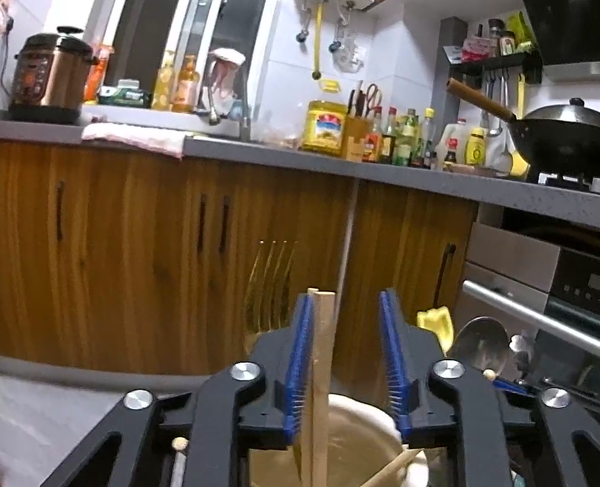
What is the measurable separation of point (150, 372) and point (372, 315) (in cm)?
69.1

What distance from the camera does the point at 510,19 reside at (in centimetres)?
92.7

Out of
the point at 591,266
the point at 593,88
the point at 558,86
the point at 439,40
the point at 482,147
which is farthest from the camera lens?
the point at 439,40

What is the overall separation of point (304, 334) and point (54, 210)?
94.4 cm

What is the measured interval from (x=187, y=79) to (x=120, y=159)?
2.344ft

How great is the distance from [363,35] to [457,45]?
0.444m

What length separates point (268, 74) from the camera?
1.405 m

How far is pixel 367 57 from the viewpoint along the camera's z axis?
4.836ft

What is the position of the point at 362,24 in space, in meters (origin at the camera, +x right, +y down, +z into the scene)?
(0.264, -1.013, 1.413)

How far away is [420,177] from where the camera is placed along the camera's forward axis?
712 millimetres

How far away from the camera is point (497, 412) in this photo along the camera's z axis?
2.43 inches

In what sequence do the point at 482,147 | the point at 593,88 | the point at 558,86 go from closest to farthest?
the point at 593,88 → the point at 558,86 → the point at 482,147

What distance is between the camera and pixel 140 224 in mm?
867

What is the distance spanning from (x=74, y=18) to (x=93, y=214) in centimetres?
83.4

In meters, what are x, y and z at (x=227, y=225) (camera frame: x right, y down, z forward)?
(-0.195, -0.047, 0.948)

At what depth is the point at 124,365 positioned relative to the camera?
37.30 inches

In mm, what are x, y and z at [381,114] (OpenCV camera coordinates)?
(311, -501, 1299)

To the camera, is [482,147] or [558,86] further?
[482,147]

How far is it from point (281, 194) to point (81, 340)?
0.742 m

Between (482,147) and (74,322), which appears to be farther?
(482,147)

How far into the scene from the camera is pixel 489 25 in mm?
996

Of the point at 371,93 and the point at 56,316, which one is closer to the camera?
the point at 56,316

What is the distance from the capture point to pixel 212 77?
113.2cm
